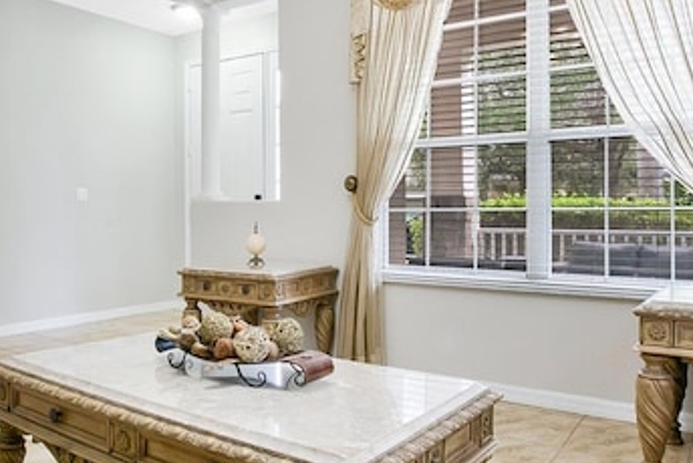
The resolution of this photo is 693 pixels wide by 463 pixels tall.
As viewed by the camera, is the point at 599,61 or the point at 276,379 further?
the point at 599,61

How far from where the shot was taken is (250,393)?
1677mm

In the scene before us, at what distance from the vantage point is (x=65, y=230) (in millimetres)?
5405

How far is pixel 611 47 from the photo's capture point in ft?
10.8

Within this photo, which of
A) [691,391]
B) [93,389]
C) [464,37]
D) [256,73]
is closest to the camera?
[93,389]

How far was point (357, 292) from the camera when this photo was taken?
3.88 metres

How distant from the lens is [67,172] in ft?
17.8

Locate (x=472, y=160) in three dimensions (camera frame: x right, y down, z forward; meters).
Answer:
(0.71, -0.42, 3.82)

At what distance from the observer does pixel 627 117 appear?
328cm

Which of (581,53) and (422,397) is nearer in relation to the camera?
(422,397)

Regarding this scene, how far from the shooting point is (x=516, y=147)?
370cm

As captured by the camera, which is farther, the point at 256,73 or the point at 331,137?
the point at 256,73

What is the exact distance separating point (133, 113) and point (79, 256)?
1546 mm

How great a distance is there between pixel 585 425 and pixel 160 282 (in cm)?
442

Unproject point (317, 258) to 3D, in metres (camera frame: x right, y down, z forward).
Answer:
(-0.21, 0.18, 4.17)

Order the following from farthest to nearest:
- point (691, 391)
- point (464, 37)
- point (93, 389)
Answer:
1. point (464, 37)
2. point (691, 391)
3. point (93, 389)

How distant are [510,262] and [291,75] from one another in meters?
1.83

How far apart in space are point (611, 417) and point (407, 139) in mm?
1791

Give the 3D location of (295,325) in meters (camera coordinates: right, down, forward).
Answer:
(-0.16, 0.28, 1.87)

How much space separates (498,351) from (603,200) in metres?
0.97

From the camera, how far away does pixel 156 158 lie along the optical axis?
20.7 ft

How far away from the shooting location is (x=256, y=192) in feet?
19.5

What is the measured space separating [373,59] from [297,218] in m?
1.13
